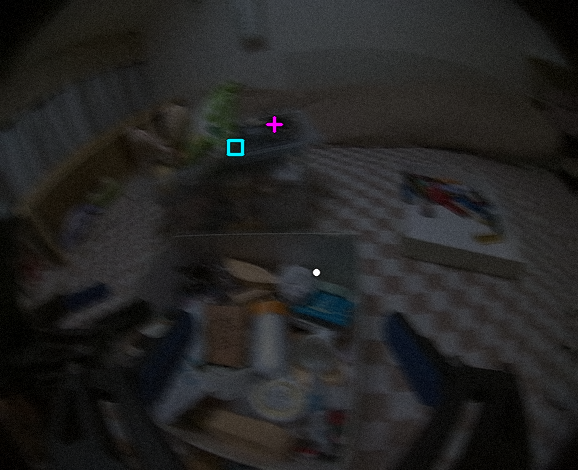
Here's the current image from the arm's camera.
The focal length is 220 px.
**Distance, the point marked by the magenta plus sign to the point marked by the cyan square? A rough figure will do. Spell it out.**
ten centimetres

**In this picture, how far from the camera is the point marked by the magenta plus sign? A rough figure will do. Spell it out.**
thirty-eight centimetres

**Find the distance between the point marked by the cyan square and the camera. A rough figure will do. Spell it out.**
thirty-four centimetres

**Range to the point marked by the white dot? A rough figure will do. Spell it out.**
thirty-two centimetres

